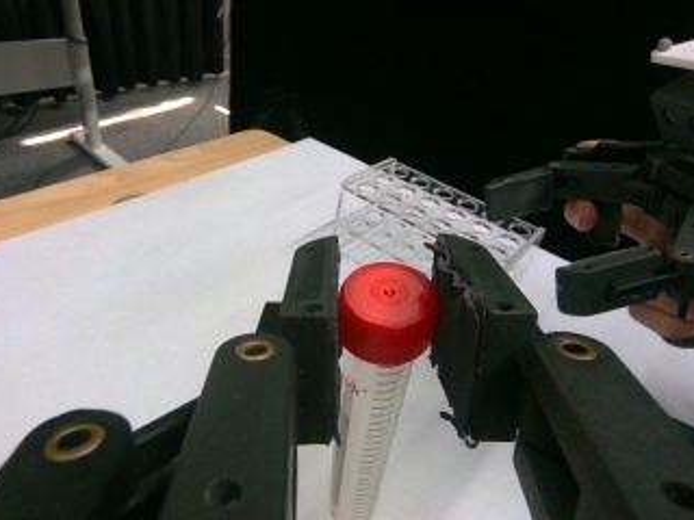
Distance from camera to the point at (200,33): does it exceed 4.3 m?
no

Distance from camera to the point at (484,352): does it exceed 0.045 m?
yes

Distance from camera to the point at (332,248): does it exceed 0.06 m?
yes

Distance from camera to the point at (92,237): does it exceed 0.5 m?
no

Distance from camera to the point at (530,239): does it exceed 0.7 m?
no

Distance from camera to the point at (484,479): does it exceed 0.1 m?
yes

